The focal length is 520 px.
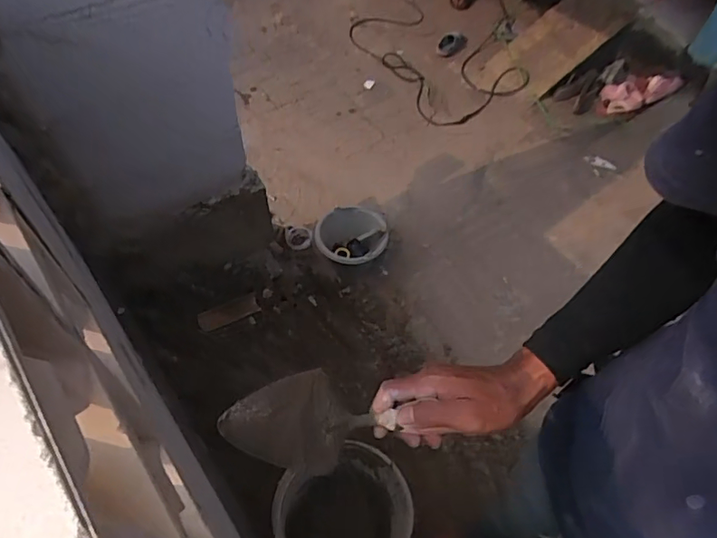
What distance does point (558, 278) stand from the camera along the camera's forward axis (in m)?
1.672

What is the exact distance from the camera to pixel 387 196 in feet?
6.366

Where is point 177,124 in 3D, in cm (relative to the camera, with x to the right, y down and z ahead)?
(-41.6, -32.9, 120.5)

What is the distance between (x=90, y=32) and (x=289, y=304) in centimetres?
87.0

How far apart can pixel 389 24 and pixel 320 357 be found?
1.434m

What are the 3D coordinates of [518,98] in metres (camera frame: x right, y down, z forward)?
(0.615, -0.652, 2.040)

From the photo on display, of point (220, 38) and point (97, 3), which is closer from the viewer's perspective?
point (97, 3)

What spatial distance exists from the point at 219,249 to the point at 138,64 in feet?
1.883

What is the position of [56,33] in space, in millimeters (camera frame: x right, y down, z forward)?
(-515, -398, 897)

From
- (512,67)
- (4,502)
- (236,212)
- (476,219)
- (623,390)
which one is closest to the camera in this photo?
(4,502)

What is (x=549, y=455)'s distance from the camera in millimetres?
585

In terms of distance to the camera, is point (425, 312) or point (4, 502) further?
point (425, 312)

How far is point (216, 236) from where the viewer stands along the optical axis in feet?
4.844

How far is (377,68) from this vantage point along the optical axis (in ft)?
6.980

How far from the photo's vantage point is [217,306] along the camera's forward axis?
56.09 inches

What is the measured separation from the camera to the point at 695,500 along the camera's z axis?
286 mm

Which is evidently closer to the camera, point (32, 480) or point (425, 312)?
point (32, 480)

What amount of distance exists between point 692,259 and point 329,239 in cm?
135.6

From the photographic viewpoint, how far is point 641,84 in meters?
1.888

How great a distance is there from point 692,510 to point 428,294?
1419 millimetres

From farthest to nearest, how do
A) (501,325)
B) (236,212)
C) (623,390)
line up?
(501,325), (236,212), (623,390)

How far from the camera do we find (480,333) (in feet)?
5.306

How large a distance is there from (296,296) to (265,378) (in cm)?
28.8
